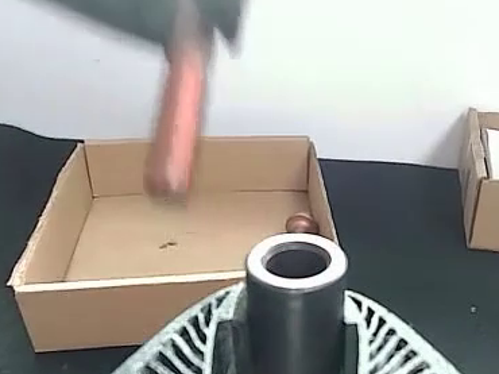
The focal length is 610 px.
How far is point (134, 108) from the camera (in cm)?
50.4
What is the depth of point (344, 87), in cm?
47.3
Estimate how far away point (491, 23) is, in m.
0.44
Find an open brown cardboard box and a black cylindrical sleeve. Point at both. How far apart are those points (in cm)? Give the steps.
Open brown cardboard box: pixel (126, 305), depth ≈ 30.1 cm
Black cylindrical sleeve: pixel (296, 359), depth ≈ 12.2 cm
Difference across the image ≈ 9.0 cm
Depth difference = 30.1 - 12.2 = 17.9 cm
Total distance = sqrt(difference across the image^2 + depth difference^2) = sqrt(9.0^2 + 17.9^2) = 20.0 cm
